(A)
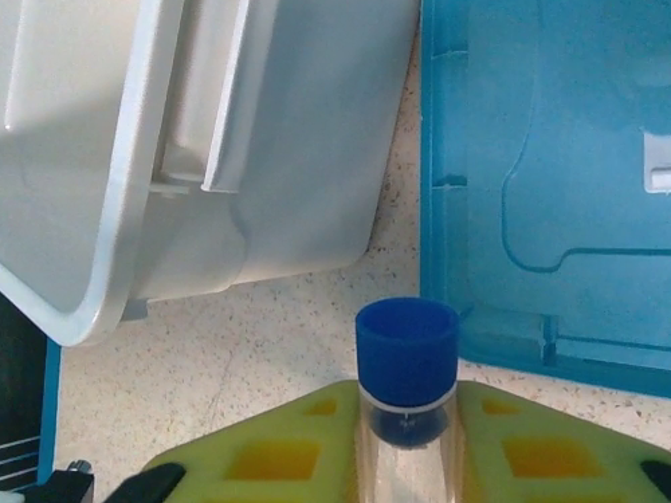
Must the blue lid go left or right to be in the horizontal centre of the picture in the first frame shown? left
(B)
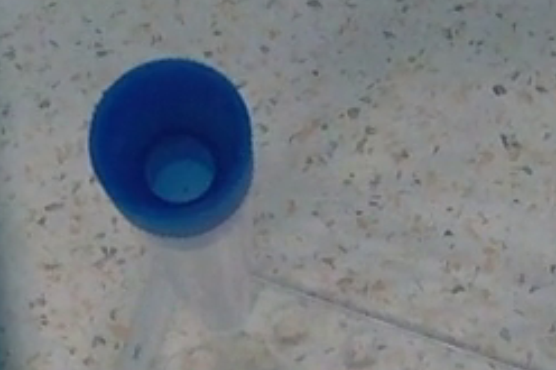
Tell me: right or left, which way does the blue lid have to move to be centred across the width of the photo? right
